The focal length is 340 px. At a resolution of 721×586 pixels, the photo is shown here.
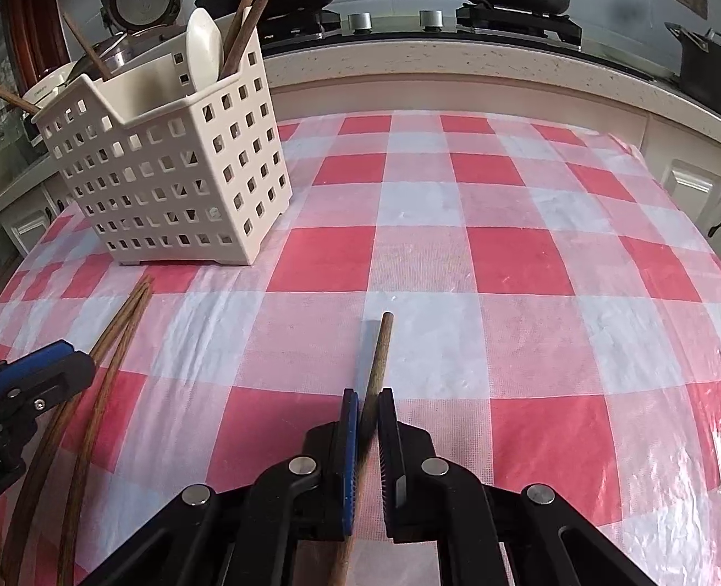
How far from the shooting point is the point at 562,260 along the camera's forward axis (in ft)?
0.573

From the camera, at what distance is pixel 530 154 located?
0.904ft

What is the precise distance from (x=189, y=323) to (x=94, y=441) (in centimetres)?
8.8

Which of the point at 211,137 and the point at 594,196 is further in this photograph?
the point at 594,196

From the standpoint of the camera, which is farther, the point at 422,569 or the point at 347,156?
the point at 347,156

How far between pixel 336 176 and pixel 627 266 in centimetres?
22.7

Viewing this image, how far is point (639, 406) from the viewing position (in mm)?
109

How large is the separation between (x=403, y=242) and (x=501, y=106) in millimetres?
294

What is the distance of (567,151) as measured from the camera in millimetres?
282

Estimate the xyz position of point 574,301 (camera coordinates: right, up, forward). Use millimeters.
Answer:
(113, -3, 154)

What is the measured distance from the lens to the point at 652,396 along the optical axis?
4.32 inches

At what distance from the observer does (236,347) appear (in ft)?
0.522

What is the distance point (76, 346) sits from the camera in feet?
0.575

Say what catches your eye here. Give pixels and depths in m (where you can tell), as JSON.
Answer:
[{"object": "single brown chopstick", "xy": [377, 361], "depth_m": 0.142}, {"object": "red-and-white checked table", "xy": [473, 262], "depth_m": 0.181}, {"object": "cream perforated utensil basket", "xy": [171, 174], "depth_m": 0.154}, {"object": "black pot", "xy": [715, 72]}]

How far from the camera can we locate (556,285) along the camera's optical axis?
0.533 feet

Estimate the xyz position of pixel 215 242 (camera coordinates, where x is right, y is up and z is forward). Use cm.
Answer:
(-8.6, 3.1, 18.8)

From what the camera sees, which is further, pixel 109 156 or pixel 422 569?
pixel 109 156

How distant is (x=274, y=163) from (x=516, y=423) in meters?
0.202
